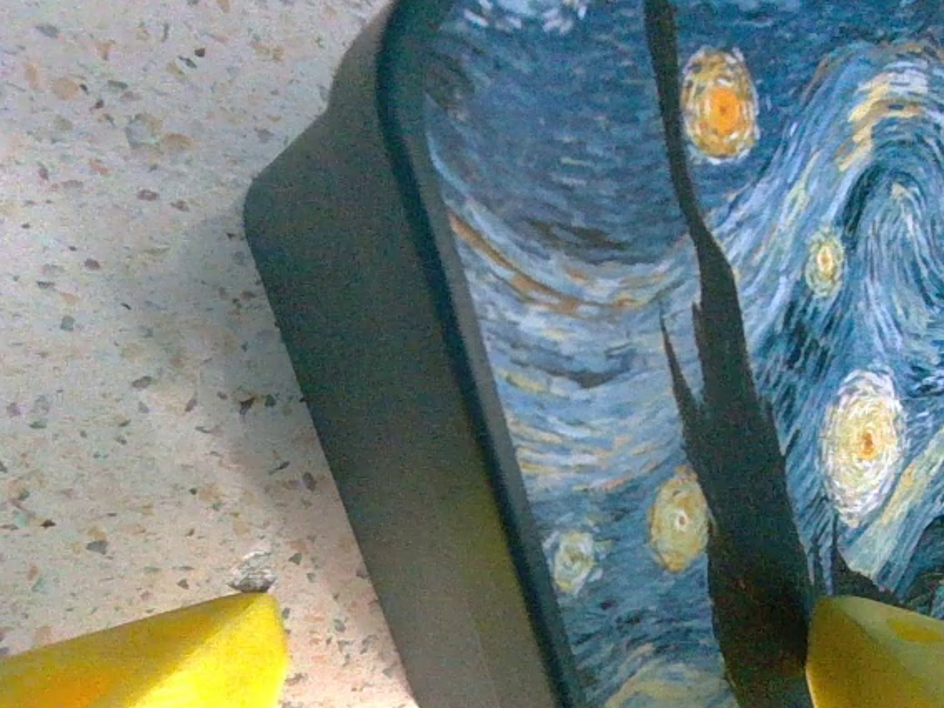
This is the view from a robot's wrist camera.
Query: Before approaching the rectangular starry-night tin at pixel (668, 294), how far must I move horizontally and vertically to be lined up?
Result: 1.3 centimeters to the right and 5.1 centimeters up
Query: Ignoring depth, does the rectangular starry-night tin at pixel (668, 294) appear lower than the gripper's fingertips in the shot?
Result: no
